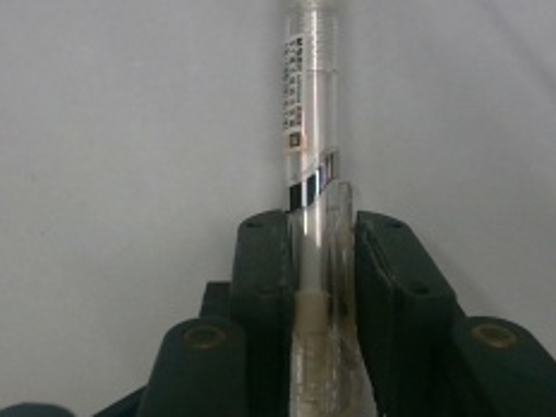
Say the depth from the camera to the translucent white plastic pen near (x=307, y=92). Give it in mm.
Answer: 94 mm
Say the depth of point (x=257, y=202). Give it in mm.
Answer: 114 mm
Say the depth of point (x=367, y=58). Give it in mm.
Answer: 116 mm
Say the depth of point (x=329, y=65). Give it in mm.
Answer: 103 mm
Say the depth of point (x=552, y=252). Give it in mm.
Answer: 110 mm
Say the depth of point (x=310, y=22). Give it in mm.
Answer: 104 mm
